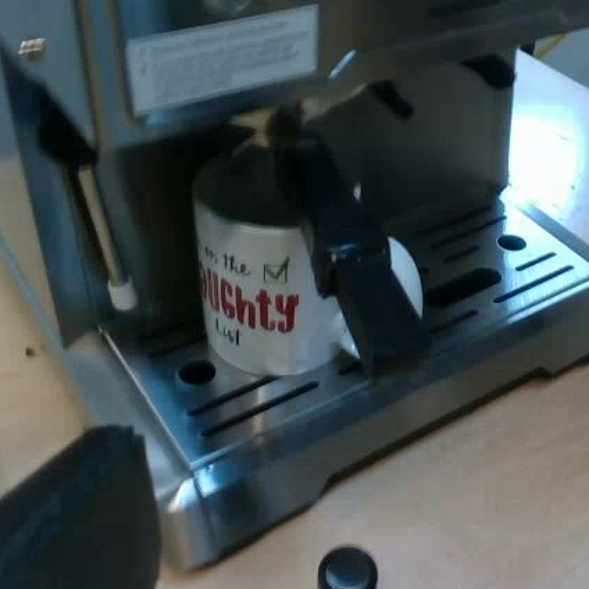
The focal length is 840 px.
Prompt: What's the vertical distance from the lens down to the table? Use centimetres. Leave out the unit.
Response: 37.0

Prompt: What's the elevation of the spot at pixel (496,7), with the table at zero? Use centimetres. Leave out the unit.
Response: 24.3

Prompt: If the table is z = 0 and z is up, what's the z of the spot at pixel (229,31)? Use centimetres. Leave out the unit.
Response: 25.4

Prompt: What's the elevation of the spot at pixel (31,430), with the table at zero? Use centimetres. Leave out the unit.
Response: 0.0

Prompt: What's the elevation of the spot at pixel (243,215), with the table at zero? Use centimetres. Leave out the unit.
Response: 14.7

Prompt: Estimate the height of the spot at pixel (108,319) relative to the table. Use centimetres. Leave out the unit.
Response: 5.9

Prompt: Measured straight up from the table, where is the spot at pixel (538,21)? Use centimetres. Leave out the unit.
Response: 23.3

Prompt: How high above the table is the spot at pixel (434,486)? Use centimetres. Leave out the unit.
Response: 0.0

